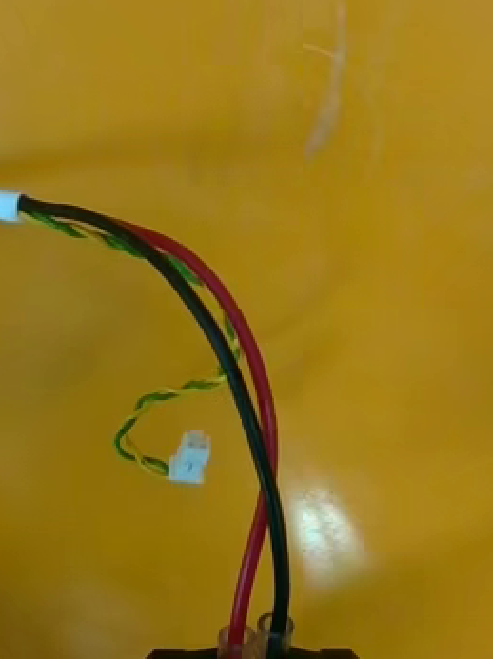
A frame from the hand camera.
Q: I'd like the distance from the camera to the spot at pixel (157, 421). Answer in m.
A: About 0.157 m.
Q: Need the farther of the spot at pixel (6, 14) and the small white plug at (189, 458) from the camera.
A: The small white plug at (189, 458).
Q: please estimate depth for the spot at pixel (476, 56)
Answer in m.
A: About 0.119 m.
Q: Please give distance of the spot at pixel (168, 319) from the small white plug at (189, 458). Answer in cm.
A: About 3.3 cm.
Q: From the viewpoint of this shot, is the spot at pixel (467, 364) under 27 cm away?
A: Yes.
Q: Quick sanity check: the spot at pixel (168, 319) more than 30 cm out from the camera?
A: No.
